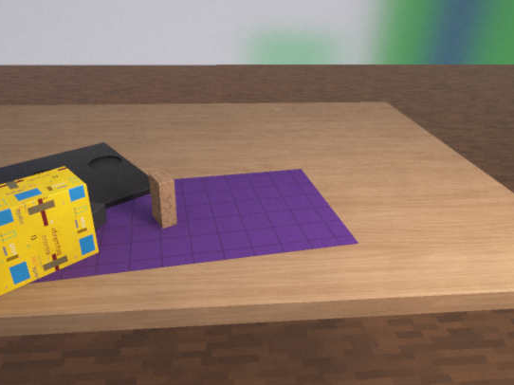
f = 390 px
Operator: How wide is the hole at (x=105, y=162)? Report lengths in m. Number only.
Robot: 0.053
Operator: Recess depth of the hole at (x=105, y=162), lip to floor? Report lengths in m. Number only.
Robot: 0.005
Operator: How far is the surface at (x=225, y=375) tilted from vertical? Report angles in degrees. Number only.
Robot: 90
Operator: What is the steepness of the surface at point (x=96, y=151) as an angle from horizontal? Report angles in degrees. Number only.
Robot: 0
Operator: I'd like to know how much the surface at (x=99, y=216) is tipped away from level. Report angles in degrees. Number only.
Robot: 89
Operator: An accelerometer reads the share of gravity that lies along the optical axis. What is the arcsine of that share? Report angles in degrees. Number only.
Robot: 30
